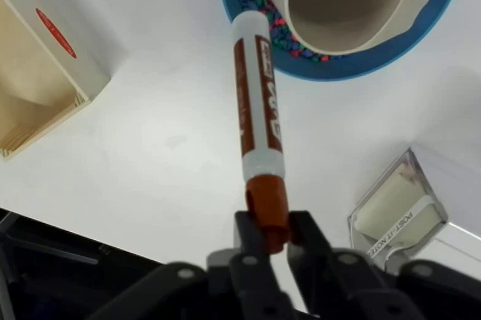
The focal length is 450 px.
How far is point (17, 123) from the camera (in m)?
0.514
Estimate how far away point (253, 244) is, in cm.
14.1
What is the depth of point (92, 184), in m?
0.572
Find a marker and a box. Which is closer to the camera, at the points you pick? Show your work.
Marker: pixel (259, 105), depth ≈ 18.6 cm
Box: pixel (9, 62), depth ≈ 48.9 cm
Compare the depths: 18.6 < 48.9
Closer to the camera: marker
